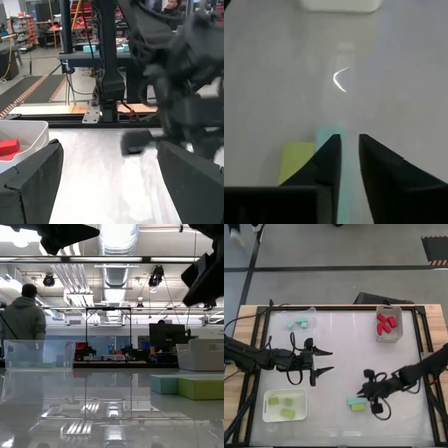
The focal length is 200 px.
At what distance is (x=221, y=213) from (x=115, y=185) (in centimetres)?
39.0

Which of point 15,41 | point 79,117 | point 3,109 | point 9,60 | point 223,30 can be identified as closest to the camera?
point 223,30

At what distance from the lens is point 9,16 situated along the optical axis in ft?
15.723

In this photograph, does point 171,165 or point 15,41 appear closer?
point 171,165

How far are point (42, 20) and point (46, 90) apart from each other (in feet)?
9.193

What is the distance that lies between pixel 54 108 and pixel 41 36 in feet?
17.885

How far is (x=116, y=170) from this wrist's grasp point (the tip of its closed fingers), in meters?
0.382

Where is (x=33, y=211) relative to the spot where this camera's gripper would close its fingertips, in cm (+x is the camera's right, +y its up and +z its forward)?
(-2.6, -1.4, -4.5)

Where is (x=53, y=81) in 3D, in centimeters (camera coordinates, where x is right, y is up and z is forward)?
(-120.0, 61.2, 400.6)

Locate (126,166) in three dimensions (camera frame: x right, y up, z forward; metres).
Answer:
(0.032, -0.132, 0.485)

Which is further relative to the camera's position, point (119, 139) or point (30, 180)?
point (119, 139)

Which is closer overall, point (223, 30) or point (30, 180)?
point (30, 180)

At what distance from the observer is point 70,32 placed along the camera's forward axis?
1.051 meters

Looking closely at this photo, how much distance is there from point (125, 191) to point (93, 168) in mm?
102

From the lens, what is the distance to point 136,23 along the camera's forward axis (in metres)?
0.366

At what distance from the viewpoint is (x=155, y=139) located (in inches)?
11.33

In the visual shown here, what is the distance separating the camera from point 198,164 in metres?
0.080

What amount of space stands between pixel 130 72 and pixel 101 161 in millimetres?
617

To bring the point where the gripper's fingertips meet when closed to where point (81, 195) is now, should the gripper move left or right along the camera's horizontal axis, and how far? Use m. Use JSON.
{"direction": "left", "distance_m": 0.063}

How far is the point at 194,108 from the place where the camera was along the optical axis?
0.254m

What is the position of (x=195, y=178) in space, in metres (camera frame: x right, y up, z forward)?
(0.031, -0.025, 0.078)

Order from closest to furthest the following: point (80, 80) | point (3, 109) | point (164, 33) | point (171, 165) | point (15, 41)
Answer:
point (171, 165) < point (164, 33) < point (3, 109) < point (80, 80) < point (15, 41)

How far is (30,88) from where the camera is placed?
12.147 feet

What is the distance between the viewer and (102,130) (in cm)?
64.1

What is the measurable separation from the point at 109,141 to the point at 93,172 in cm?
12.9

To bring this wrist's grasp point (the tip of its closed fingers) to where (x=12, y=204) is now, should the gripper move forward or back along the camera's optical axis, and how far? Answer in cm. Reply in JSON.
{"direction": "back", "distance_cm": 5.9}

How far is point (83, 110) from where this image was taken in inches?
29.81
